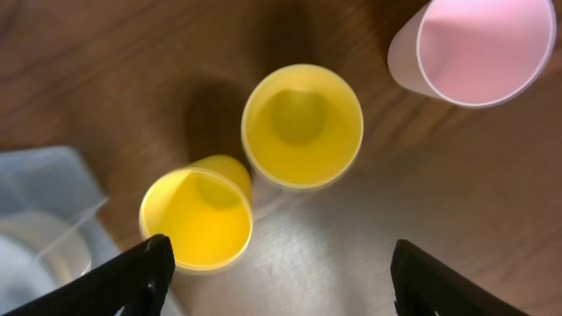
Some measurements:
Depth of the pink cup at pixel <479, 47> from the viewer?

roughly 8.1 inches

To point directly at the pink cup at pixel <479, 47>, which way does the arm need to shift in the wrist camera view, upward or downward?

up

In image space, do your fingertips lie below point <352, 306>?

no

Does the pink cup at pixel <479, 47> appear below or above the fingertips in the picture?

above

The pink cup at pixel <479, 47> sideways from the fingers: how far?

right: 5.7 inches

